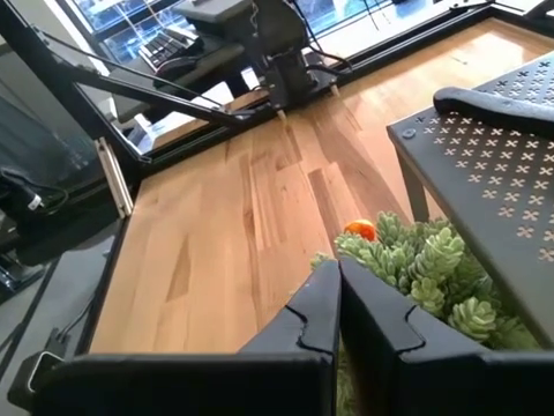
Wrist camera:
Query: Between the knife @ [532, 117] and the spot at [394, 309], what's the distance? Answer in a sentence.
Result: The Euclidean distance from the knife @ [532, 117] to the spot at [394, 309] measures 20.0 centimetres.
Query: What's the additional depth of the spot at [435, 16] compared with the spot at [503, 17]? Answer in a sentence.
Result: Relative to the camera, the spot at [435, 16] is deeper than the spot at [503, 17] by 9.4 centimetres.
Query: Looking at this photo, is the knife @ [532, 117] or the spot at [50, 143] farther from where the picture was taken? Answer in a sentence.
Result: In terms of distance to the camera, between the knife @ [532, 117] and the spot at [50, 143] the larger belongs to the spot at [50, 143].
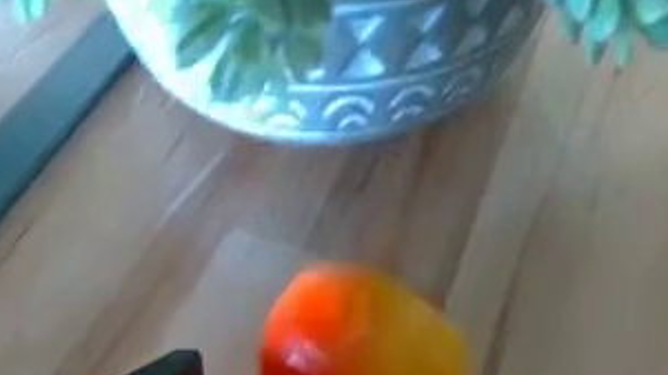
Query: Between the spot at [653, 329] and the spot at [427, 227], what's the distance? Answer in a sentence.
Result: The Euclidean distance from the spot at [653, 329] to the spot at [427, 227] measures 4.6 centimetres.
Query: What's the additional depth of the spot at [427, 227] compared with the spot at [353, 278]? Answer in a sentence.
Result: Relative to the camera, the spot at [427, 227] is deeper than the spot at [353, 278] by 4.1 centimetres.
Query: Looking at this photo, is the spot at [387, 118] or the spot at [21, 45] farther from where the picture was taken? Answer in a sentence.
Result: In terms of distance to the camera, between the spot at [387, 118] and the spot at [21, 45] the larger belongs to the spot at [21, 45].
